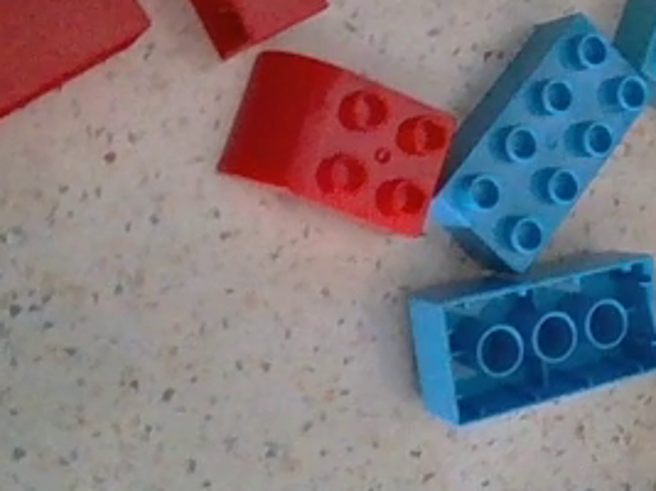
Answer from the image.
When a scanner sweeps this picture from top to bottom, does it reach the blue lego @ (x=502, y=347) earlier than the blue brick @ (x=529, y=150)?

no

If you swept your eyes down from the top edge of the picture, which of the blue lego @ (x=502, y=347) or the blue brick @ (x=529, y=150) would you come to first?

the blue brick

